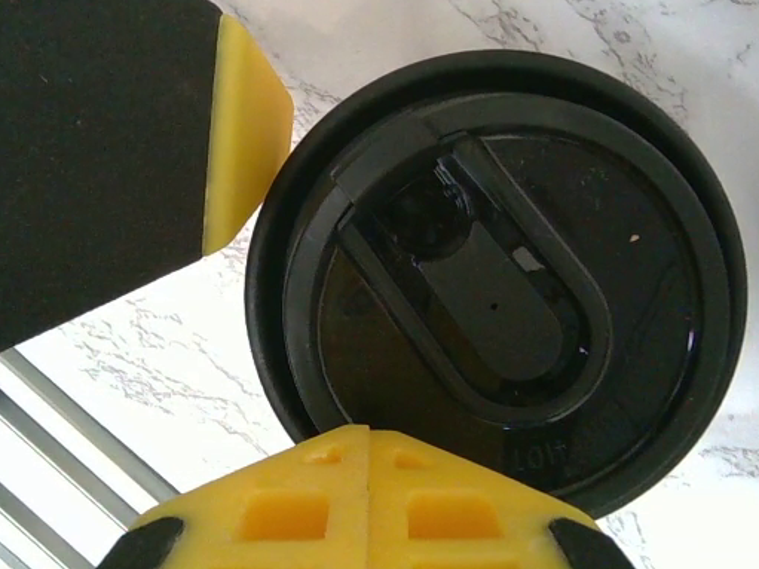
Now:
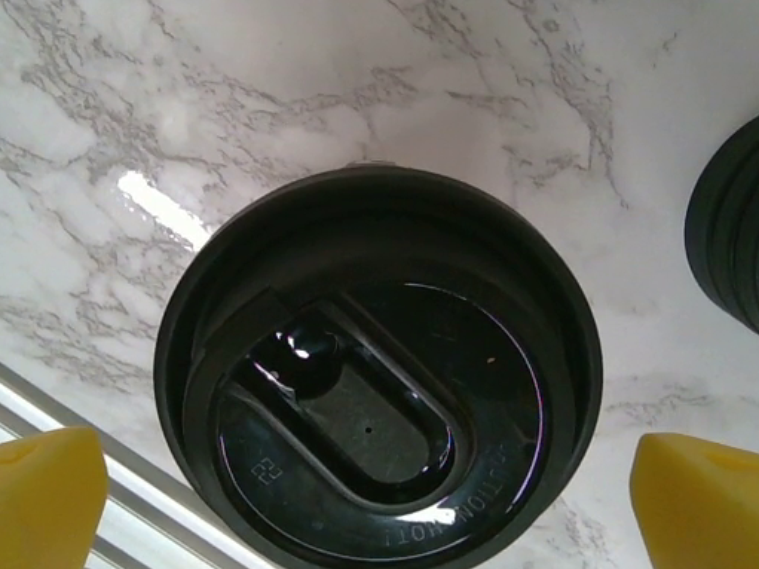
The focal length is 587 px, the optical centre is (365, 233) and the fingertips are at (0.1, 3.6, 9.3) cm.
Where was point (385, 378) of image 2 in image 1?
[516, 246]
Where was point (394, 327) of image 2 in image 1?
[529, 189]
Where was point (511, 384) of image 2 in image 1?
[656, 272]
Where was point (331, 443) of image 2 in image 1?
[450, 320]
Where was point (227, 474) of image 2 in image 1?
[323, 361]
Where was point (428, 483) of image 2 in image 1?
[557, 384]
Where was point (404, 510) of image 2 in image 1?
[527, 417]
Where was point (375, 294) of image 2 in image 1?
[513, 150]
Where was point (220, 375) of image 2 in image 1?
[346, 205]
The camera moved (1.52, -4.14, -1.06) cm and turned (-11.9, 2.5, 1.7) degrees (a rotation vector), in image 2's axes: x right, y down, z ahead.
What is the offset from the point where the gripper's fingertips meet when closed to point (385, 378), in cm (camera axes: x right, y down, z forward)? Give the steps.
Same point in image 1: (516, 246)
Lens distortion: small
With the camera's turn undone = (516, 246) rotated by (11.9, -2.5, -1.7) degrees = (490, 119)
Shift in y = 119 - 378 = -259 px
Pixels from centre = 119 - 233 = -114 px
Depth = (focal length * move down - pixels from centre * move ahead) / shift = (587 * (-4.14) - (-114) * (-1.06)) / (-259) = (-2430.18 - 120.84) / (-259) = -2551.02 / (-259) = 9.8 cm
Right of the camera = (x - centre x) * depth / focal length = (385 - 365) * 9.8 / 587 = 0.3 cm
Down from the camera = (y - centre y) * depth / focal length = (378 - 233) * 9.8 / 587 = 2.4 cm
From the fingertips = (right, down, depth) - fingertips = (0.3, 2.4, 9.8) - (0.1, 3.6, 9.3) = (0.2, -1.2, 0.5) cm
Between the fingers? maybe
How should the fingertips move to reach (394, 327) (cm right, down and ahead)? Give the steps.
Same point in image 1: (529, 189)
Lens distortion: small
With the camera's turn undone = (529, 189) rotated by (11.9, -2.5, -1.7) degrees = (504, 59)
Shift in y = 59 - 327 = -268 px
Pixels from centre = 59 - 233 = -174 px
Depth = (focal length * move down - pixels from centre * move ahead) / shift = (587 * (-4.14) - (-174) * (-1.06)) / (-268) = (-2430.18 - 184.44) / (-268) = -2614.62 / (-268) = 9.8 cm
Right of the camera = (x - centre x) * depth / focal length = (394 - 365) * 9.8 / 587 = 0.5 cm
Down from the camera = (y - centre y) * depth / focal length = (327 - 233) * 9.8 / 587 = 1.6 cm
From the fingertips = (right, down, depth) - fingertips = (0.5, 1.6, 9.8) - (0.1, 3.6, 9.3) = (0.4, -2.0, 0.5) cm
Between the fingers? maybe
